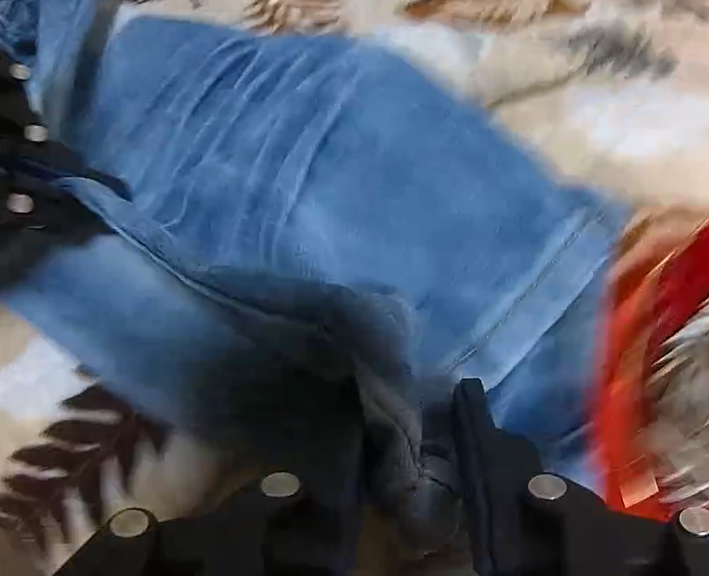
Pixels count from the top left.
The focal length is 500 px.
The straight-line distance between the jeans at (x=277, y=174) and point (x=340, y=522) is 12.8 centimeters.
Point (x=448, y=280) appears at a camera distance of 15.5 centimeters.
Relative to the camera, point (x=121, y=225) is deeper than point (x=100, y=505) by 2.5 centimeters.
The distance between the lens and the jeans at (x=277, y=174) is 17.4 centimeters.
